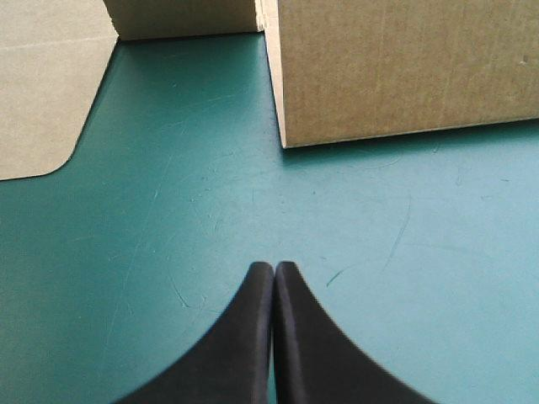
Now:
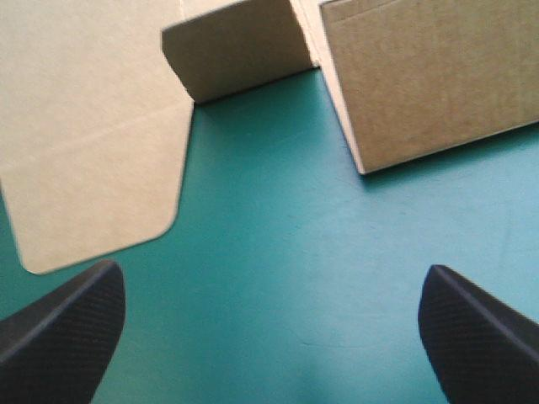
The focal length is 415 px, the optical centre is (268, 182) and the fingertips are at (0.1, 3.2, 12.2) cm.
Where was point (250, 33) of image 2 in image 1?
out of view
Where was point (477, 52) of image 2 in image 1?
[417, 47]
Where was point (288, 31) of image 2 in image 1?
out of view
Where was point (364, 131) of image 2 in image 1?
[295, 105]
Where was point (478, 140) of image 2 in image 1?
[398, 135]
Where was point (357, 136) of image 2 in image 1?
[287, 109]
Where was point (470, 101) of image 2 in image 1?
[400, 95]
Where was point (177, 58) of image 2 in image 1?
out of view
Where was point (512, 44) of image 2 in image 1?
[450, 47]
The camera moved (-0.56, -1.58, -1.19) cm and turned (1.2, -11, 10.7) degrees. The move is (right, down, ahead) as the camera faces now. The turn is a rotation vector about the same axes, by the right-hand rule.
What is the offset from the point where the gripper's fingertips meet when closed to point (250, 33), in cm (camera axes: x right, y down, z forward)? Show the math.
In image 1: out of view, so can't triangulate
Estimated depth ≈ 25.8 cm
Right of the camera = (x - centre x) * depth / focal length = (250 - 268) * 25.8 / 415 = -1.1 cm
Down from the camera = (y - centre y) * depth / focal length = (33 - 182) * 25.8 / 415 = -9.3 cm
From the fingertips = (right, down, depth) - fingertips = (-1.1, -9.3, 25.8) - (0.1, 3.2, 12.2) = (-1.2, -12.5, 13.6) cm
Between the fingers? no
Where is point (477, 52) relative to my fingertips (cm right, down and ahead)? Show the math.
In image 1: (417, 47)
Lens distortion: small
Corrected for the turn = (417, 47) rotated by (-1.2, 11, -10.7) degrees = (482, 10)
Disparity in y = 10 - 52 = -42 px
Pixels from centre = 10 - 182 = -172 px
Depth = (focal length * move down - pixels from centre * move ahead) / disparity = (415 * (-1.58) - (-172) * (-1.19)) / (-42) = (-655.7 - 204.68) / (-42) = -860.38 / (-42) = 20.5 cm
Right of the camera = (x - centre x) * depth / focal length = (477 - 268) * 20.5 / 415 = 10.3 cm
Down from the camera = (y - centre y) * depth / focal length = (52 - 182) * 20.5 / 415 = -6.4 cm
From the fingertips = (right, down, depth) - fingertips = (10.3, -6.4, 20.5) - (0.1, 3.2, 12.2) = (10.2, -9.6, 8.3) cm
Between the fingers? no
